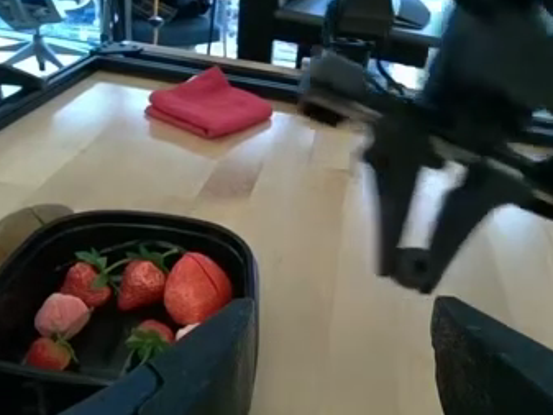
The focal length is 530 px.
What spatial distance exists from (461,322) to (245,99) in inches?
25.40

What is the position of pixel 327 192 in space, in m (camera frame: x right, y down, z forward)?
(0.054, -0.015, 0.558)

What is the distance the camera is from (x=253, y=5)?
1055 millimetres

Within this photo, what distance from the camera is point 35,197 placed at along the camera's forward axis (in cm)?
48.7

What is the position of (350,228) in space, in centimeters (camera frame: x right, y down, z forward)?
(7.0, 2.1, 50.2)

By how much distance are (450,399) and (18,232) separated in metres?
0.352

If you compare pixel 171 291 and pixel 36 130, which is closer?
pixel 171 291

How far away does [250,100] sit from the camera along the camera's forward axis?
70.6 centimetres

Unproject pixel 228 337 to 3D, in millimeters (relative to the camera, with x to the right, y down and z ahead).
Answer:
(-8, 21, 86)

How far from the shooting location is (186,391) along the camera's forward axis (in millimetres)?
67

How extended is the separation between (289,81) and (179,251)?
0.494 m

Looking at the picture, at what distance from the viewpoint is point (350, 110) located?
0.971 feet

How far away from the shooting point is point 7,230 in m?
0.380

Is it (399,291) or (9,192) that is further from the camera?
(9,192)

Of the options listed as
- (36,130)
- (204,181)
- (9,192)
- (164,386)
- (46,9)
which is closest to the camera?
(164,386)

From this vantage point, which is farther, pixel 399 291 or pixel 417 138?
pixel 399 291

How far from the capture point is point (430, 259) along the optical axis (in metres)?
0.291

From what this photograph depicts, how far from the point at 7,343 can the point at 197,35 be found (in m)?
2.479

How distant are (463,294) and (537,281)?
0.080 meters

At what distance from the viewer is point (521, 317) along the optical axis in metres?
0.414

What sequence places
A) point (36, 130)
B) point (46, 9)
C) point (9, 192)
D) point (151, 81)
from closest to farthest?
point (9, 192) → point (36, 130) → point (151, 81) → point (46, 9)

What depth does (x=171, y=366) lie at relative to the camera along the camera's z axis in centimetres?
7.4

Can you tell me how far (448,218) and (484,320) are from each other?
0.714 ft
